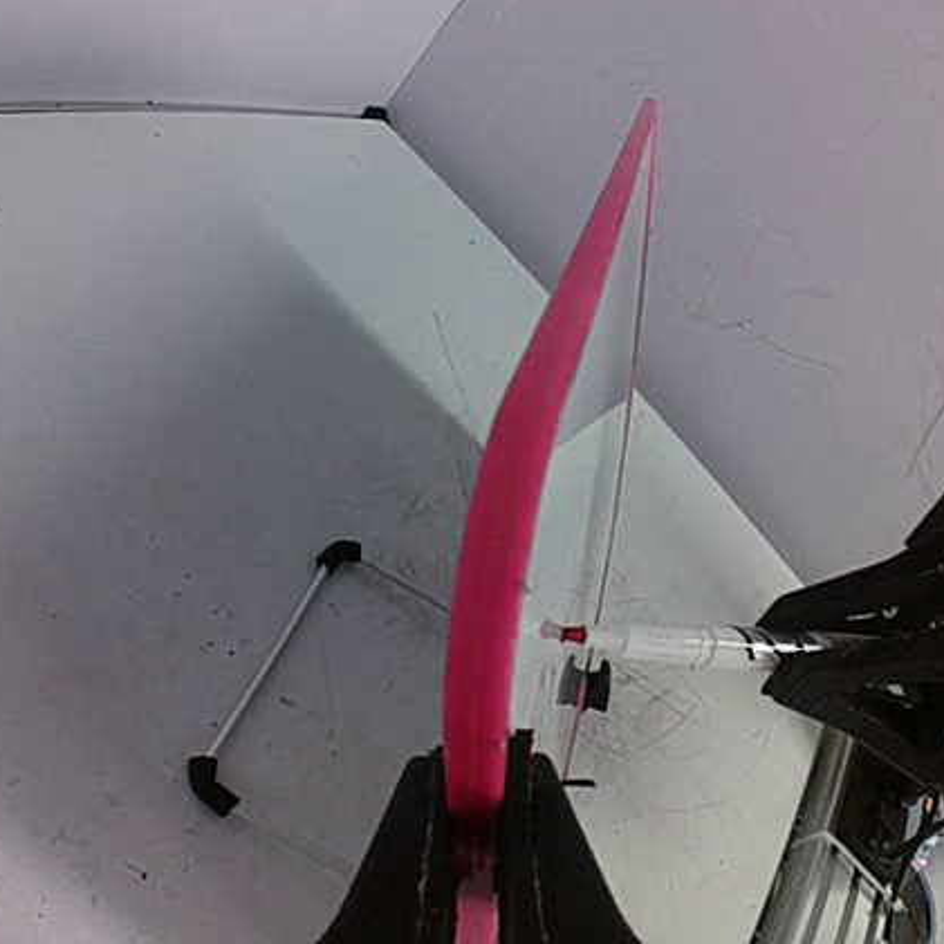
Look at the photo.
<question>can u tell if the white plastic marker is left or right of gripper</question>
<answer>right</answer>
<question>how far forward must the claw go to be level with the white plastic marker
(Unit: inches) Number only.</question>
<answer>2.1</answer>
